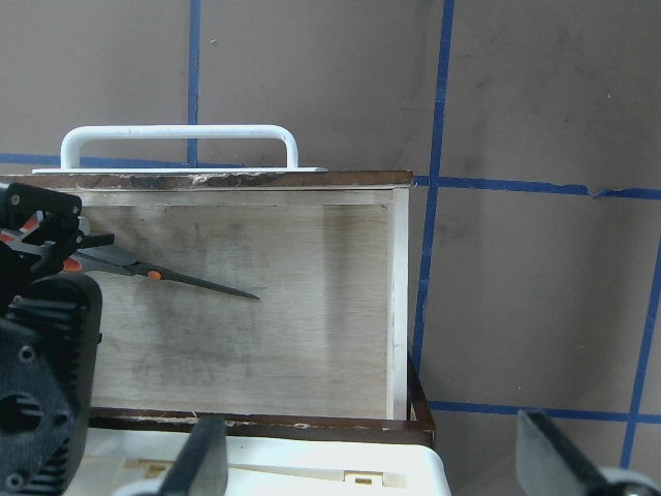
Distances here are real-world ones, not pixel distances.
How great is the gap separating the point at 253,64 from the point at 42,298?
1.033 feet

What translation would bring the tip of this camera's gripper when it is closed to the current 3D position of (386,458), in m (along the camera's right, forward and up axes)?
(0.020, 0.121, -0.064)

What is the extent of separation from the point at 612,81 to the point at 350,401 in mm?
382

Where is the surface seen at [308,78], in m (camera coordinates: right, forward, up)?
(-0.023, 0.460, 0.165)

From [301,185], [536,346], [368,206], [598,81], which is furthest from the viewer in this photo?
[536,346]

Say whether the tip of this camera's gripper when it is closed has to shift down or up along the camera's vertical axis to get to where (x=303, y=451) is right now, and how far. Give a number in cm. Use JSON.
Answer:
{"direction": "down", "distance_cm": 6.1}

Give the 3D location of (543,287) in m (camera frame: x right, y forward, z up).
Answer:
(0.214, 0.485, -0.038)

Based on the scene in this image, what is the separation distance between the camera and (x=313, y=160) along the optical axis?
1.550 feet

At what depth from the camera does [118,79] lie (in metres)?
0.467

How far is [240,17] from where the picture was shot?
453 millimetres

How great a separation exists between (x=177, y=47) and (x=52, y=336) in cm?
33.4

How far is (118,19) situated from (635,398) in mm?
647

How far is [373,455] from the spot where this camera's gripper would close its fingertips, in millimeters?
139

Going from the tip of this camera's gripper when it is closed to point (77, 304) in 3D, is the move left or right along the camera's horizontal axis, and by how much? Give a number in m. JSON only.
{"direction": "left", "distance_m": 0.133}

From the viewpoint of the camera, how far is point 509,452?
516 mm

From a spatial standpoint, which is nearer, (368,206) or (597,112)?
(368,206)

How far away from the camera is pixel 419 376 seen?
50.5cm

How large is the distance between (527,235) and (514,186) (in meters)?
0.050

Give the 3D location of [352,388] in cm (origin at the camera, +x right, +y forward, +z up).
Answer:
(1.6, 37.5, -10.8)

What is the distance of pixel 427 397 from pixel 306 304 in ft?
0.709

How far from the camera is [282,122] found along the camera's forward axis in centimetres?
46.8

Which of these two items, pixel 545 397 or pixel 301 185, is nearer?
pixel 301 185

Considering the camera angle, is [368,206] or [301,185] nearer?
[301,185]

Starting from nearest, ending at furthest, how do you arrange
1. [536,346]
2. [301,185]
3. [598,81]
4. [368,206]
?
[301,185]
[368,206]
[598,81]
[536,346]

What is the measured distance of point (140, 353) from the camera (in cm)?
37.6

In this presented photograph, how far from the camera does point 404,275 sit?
0.322 m

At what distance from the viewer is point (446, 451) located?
1.700ft
